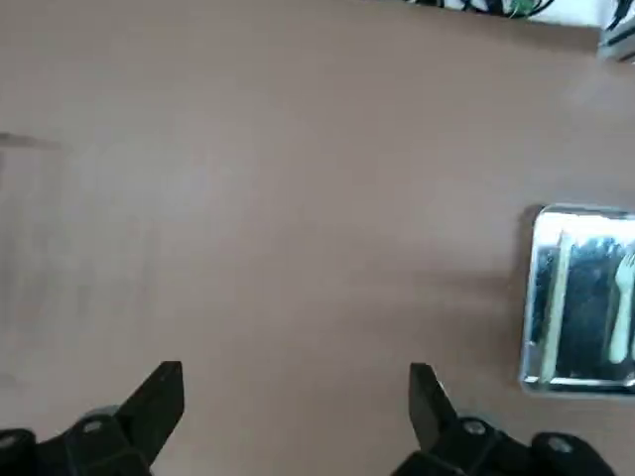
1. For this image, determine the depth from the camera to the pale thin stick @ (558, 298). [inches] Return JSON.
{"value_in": 21.2}
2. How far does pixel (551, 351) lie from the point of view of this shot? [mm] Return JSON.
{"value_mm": 540}
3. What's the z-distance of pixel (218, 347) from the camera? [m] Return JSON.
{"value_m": 0.528}
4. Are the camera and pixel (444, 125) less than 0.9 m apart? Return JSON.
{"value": true}
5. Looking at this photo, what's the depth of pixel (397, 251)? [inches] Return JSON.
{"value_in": 20.9}
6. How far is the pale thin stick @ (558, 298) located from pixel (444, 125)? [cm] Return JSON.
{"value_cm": 29.1}
